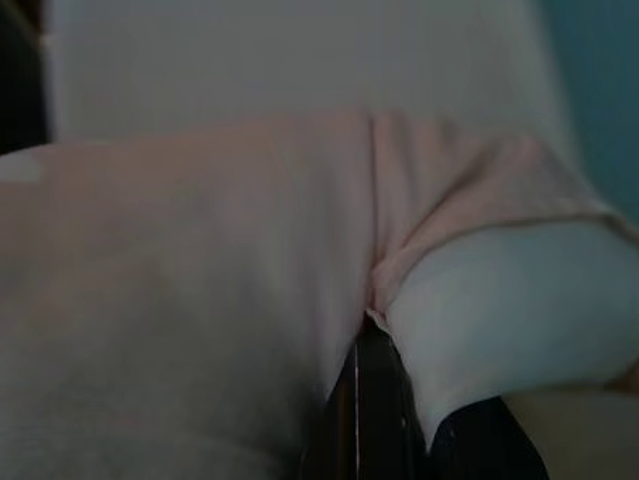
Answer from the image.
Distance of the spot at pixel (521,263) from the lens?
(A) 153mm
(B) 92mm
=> (B)
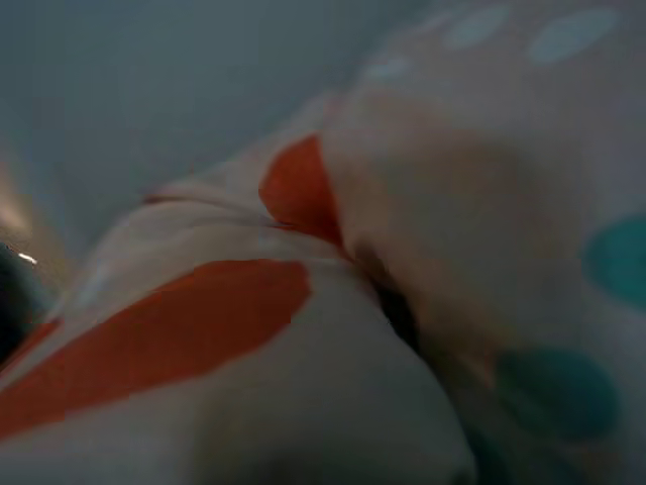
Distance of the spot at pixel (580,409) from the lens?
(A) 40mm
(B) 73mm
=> (B)
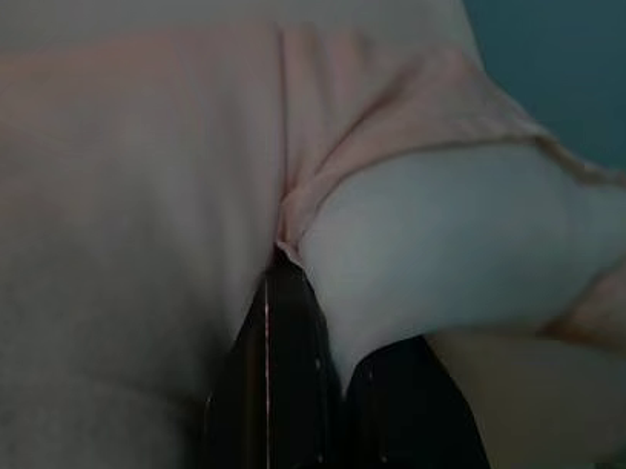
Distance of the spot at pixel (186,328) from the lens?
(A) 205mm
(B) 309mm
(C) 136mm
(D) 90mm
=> (D)
